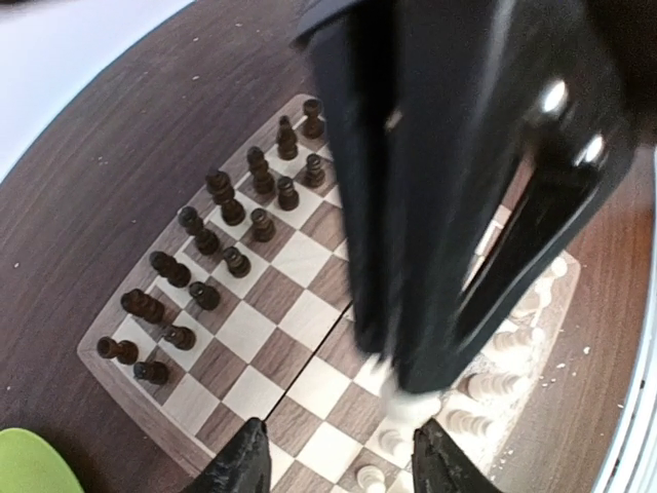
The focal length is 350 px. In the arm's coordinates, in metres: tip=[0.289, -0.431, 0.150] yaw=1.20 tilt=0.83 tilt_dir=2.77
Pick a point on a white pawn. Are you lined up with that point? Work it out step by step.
White pawn: at (371, 478)
Where the gripper would land if lowered straight down: (339, 415)
Offset right in the image ≈ 0.019 m
Offset up in the image ≈ -0.038 m
Image right, in the arm's axes = (cos(yaw), sin(yaw)) = (cos(1.20), sin(1.20)) = (0.362, 0.932)
Image up, in the arm's axes = (-sin(yaw), cos(yaw)) = (-0.932, 0.362)
Move = offset right × image right + offset up × image up = 0.019 × (0.362, 0.932) + (-0.038) × (-0.932, 0.362) = (0.042, 0.004) m
New position = tip + move = (0.289, -0.431) + (0.042, 0.004) = (0.331, -0.427) m
Length of the move = √(0.042² + 0.004²) = 0.042 m
Lined up (within 0.02 m)? 0.042 ≥ 0.02, so no
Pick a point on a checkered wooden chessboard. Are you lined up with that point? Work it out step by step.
Checkered wooden chessboard: at (274, 356)
Where the gripper would land if lowered straight down: (339, 415)
Offset right in the image ≈ -0.041 m
Offset up in the image ≈ 0.036 m
Image right, in the arm's axes = (cos(yaw), sin(yaw)) = (cos(1.20), sin(1.20)) = (0.362, 0.932)
Image up, in the arm's axes = (-sin(yaw), cos(yaw)) = (-0.932, 0.362)
Move = offset right × image right + offset up × image up = -0.041 × (0.362, 0.932) + 0.036 × (-0.932, 0.362) = (-0.048, -0.025) m
New position = tip + move = (0.289, -0.431) + (-0.048, -0.025) = (0.241, -0.456) m
Length of the move = √((-0.048)² + (-0.025)²) = 0.054 m
Lined up (within 0.02 m)? 0.054 ≥ 0.02, so no
